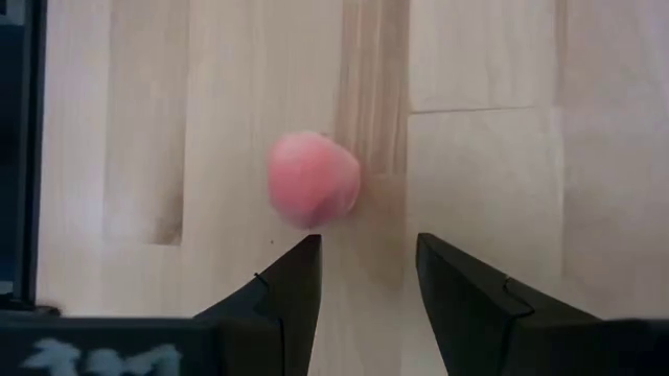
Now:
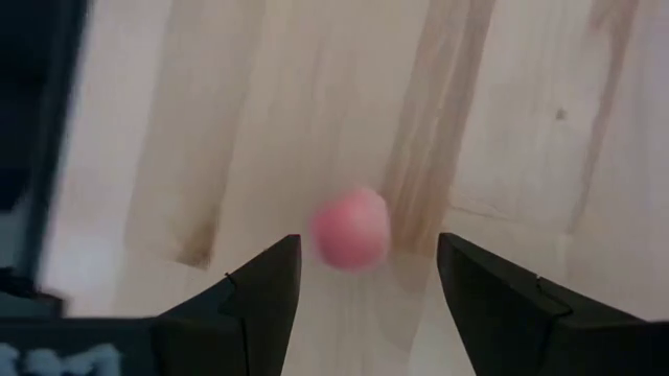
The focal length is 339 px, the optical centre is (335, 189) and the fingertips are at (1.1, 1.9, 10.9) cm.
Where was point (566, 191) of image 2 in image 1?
[541, 59]
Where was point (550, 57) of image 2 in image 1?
out of view
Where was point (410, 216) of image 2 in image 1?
[372, 138]
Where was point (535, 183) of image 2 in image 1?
[503, 66]
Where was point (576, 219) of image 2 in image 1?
[562, 86]
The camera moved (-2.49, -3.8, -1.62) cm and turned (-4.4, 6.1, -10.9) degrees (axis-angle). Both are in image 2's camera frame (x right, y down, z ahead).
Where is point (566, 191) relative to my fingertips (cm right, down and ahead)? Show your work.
In image 1: (541, 59)
Lens distortion: small
Corrected for the turn = (541, 59) rotated by (4.4, -6.1, 10.9) degrees = (521, 74)
Shift in y = 74 - 191 = -117 px
Pixels from centre = 74 - 189 = -115 px
Depth = (focal length · move down - pixels from centre · move ahead) / shift = (339 · (-3.8) - (-115) · (-1.62)) / (-117) = (-1288.2 - 186.3) / (-117) = -1474.5 / (-117) = 12.6 cm
Right of the camera = (x - centre x) · depth / focal length = (566 - 335) · 12.6 / 339 = 8.6 cm
Down from the camera = (y - centre y) · depth / focal length = (191 - 189) · 12.6 / 339 = 0.1 cm
Offset = (right, down, depth) - fingertips = (8.6, 0.1, 12.6) - (1.1, 1.9, 10.9) = (7.5, -1.8, 1.7) cm
If I closed now, would that point be between the fingertips? no
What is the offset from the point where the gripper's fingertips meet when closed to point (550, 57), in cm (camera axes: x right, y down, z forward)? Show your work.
In image 1: out of view, so can't triangulate
Depth ≈ 12.5 cm
Right of the camera = (x - centre x) · depth / focal length = (550 - 335) · 12.5 / 339 = 7.9 cm
Down from the camera = (y - centre y) · depth / focal length = (57 - 189) · 12.5 / 339 = -4.9 cm
Offset = (right, down, depth) - fingertips = (7.9, -4.9, 12.5) - (1.1, 1.9, 10.9) = (6.8, -6.8, 1.6) cm
If I closed now, would that point be between the fingertips? no
